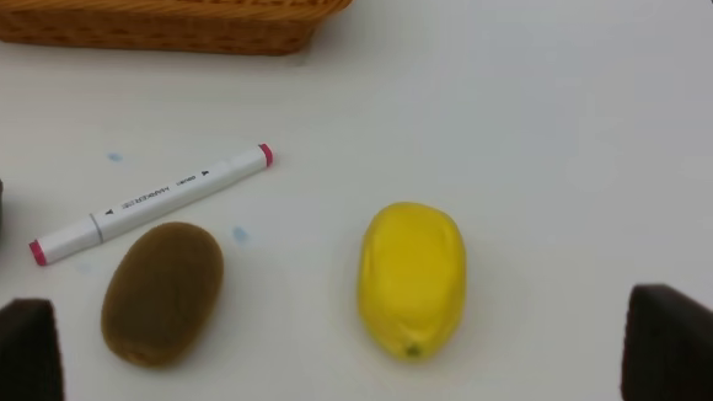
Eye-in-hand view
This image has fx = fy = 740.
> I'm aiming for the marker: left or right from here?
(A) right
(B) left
B
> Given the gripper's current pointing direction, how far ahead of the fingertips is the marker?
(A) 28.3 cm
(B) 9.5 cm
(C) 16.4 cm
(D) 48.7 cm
A
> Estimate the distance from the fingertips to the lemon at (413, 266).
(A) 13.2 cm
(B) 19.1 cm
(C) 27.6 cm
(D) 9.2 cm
C
